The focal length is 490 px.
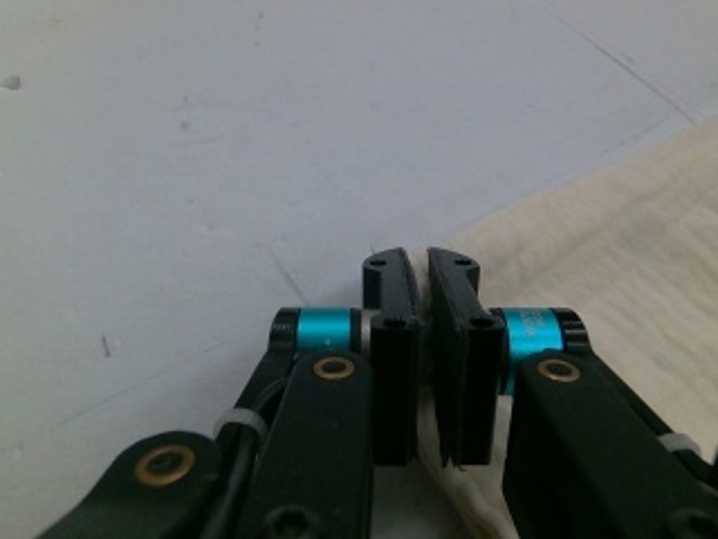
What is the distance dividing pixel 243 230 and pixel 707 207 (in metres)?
0.133

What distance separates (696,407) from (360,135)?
11.2 cm

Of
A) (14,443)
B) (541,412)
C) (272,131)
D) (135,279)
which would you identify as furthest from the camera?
(272,131)

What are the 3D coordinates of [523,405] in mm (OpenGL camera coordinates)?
(24, -19, -69)

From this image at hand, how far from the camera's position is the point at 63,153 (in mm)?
138

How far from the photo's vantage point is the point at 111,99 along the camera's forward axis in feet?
0.496

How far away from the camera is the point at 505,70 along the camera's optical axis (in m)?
0.170

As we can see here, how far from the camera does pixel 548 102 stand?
162mm

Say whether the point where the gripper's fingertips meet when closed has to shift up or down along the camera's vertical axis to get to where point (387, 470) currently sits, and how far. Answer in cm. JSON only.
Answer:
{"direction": "down", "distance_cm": 2.9}

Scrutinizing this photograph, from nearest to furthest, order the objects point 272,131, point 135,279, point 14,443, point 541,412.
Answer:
point 541,412, point 14,443, point 135,279, point 272,131

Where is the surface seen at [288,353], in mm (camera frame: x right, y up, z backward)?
(-12, -14, -80)

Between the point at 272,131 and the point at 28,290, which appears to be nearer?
the point at 28,290

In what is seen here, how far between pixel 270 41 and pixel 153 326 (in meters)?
0.113

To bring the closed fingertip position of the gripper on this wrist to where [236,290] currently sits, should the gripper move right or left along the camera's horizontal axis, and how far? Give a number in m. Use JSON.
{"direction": "left", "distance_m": 0.042}

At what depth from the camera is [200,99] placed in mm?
153

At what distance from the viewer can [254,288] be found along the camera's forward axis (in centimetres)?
11.7

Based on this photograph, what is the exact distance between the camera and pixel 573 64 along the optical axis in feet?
0.574

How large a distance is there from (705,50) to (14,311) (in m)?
0.245

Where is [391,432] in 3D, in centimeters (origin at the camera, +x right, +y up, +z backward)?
(0.5, -2.7, -7.9)

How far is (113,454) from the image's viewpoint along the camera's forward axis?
0.314 feet

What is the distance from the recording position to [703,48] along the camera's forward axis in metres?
0.187

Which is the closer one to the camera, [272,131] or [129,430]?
[129,430]

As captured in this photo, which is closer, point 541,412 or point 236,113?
point 541,412

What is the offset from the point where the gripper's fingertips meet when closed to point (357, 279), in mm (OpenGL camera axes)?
(-13, 4, -8)

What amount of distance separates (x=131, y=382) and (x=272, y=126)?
0.084m

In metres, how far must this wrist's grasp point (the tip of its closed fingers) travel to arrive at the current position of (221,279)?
0.046

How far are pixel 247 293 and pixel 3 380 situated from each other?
0.175 ft
